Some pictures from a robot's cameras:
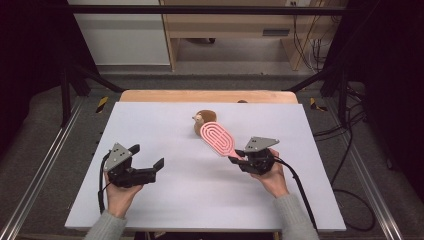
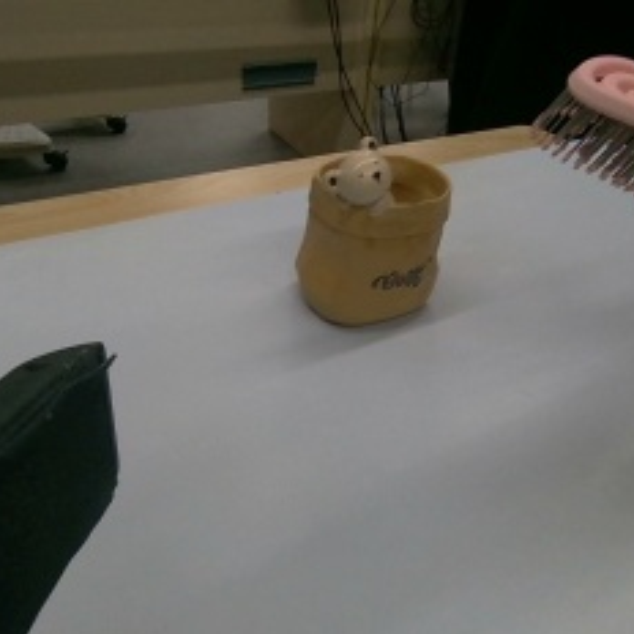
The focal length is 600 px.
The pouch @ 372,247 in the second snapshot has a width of 7.5 cm.
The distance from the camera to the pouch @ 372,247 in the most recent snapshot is 31.5 cm.
